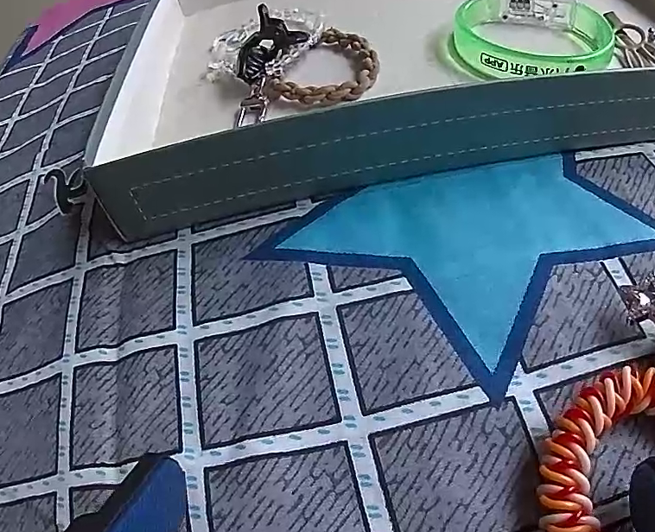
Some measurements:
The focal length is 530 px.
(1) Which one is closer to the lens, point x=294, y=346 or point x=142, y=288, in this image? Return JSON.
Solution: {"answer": "point x=294, y=346"}
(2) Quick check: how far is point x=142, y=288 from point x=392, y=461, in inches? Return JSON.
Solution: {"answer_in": 3.9}
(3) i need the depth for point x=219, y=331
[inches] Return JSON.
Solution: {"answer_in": 6.1}
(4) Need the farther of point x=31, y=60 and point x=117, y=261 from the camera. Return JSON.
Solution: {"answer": "point x=31, y=60"}
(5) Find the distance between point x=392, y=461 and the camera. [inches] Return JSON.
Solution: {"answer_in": 4.8}
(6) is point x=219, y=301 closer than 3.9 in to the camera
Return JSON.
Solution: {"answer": false}
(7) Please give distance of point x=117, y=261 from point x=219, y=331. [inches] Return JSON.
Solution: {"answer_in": 2.2}
